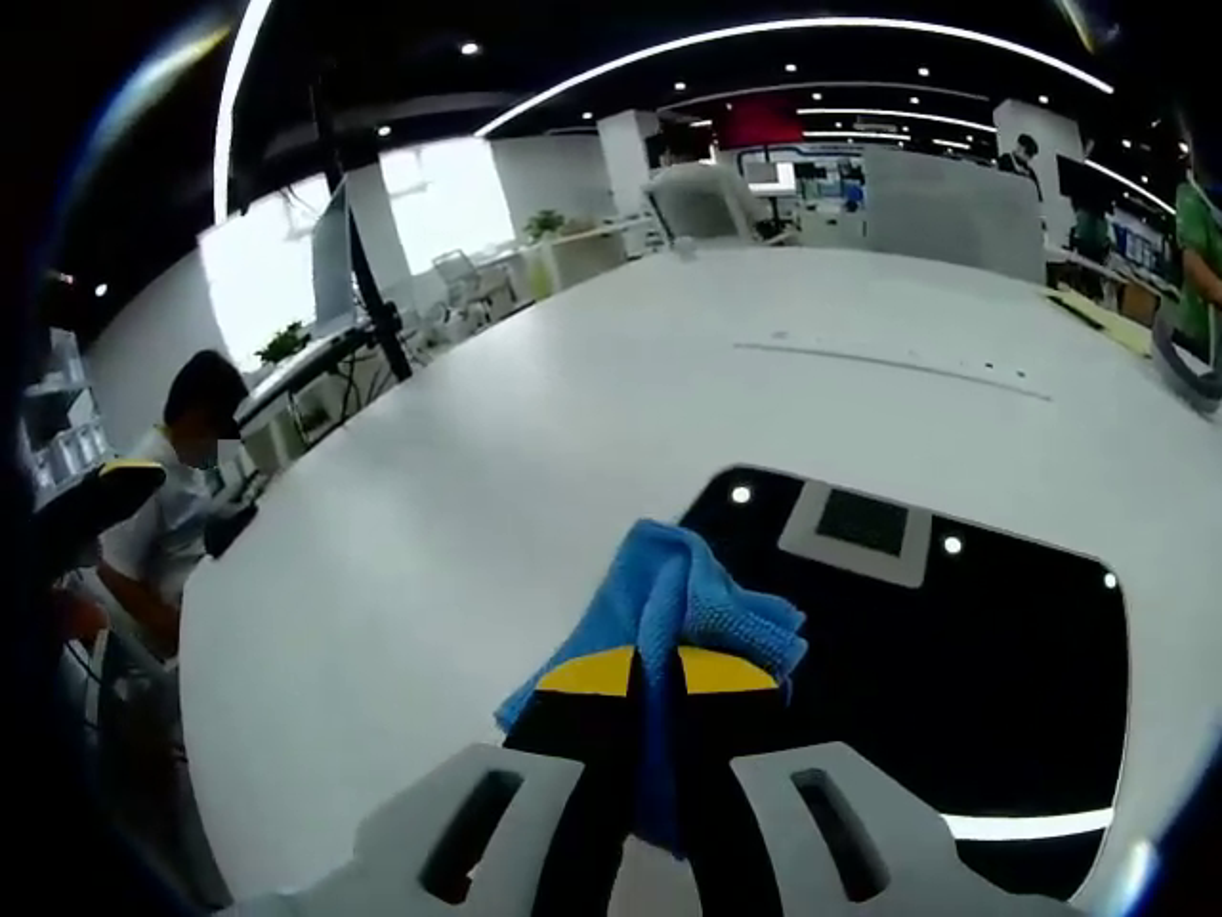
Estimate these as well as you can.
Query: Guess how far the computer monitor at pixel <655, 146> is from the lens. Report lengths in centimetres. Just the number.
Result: 285.7
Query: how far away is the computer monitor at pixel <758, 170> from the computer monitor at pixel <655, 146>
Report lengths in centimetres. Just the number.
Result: 140.9
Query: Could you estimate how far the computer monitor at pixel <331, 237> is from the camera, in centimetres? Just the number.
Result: 44.4
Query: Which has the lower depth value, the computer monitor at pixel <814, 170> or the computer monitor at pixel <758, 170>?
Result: computer monitor at pixel <758, 170>
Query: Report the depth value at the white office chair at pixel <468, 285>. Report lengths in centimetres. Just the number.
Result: 327.3
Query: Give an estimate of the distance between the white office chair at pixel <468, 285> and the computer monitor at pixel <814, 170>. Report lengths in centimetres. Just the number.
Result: 533.3
